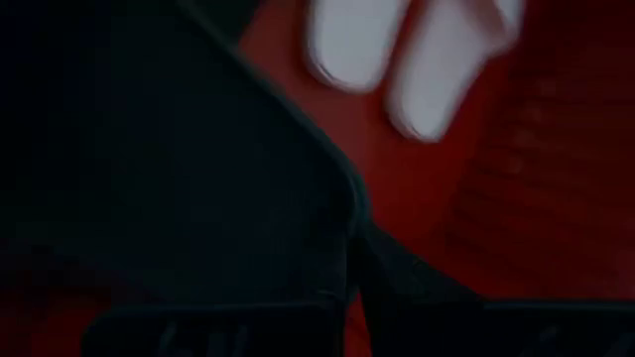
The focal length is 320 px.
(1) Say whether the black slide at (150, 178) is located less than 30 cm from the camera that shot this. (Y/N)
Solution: Y
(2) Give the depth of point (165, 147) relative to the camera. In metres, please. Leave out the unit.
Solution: 0.144
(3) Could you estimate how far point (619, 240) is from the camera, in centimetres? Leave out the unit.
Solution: 26.0
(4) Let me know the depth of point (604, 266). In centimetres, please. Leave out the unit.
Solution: 26.0
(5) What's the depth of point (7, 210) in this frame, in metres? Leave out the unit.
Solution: 0.155
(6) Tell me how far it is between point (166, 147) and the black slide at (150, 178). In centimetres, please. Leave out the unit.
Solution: 1.8
